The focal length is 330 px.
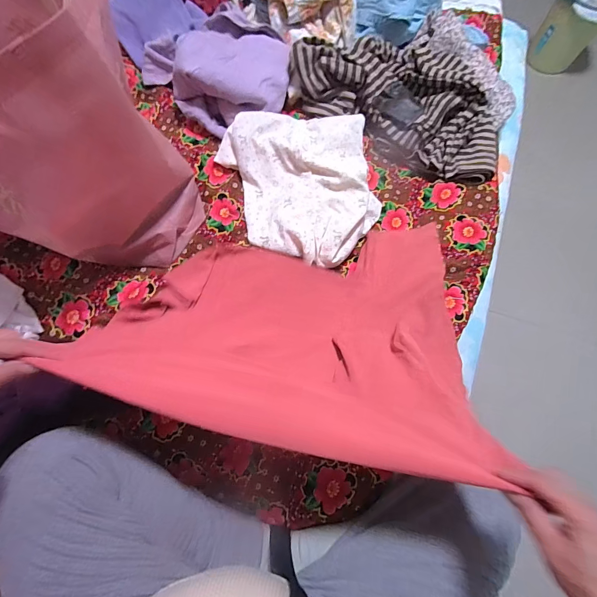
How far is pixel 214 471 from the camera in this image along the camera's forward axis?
0.514 meters

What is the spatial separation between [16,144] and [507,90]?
2.763 ft

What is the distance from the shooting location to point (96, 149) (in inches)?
16.45

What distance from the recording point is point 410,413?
1.357 ft

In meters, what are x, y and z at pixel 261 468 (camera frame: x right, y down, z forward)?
(-0.057, 0.265, 0.515)

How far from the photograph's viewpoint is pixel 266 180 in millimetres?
640

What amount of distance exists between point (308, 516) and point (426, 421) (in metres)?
0.247

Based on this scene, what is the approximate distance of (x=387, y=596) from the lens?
0.399m

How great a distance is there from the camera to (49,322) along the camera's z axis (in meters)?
0.563

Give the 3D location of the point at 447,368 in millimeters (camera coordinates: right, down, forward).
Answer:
(233, 109, 514)

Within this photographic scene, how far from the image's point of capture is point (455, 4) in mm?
824

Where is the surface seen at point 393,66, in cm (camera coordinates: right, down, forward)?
(21.0, -50.9, 72.2)

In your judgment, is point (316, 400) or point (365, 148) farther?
point (365, 148)

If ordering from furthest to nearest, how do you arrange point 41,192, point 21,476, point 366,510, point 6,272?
point 6,272
point 366,510
point 41,192
point 21,476

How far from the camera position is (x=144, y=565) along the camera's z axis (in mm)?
392

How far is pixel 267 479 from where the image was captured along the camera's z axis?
20.08 inches

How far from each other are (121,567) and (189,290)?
0.381 meters

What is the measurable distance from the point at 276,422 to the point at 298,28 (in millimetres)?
771

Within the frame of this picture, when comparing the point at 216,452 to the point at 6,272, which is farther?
the point at 6,272

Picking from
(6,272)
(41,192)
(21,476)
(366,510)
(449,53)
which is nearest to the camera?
(21,476)

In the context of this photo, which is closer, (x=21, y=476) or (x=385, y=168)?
(x=21, y=476)

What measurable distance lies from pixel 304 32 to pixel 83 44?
1.608 feet

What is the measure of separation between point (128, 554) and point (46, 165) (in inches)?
18.95
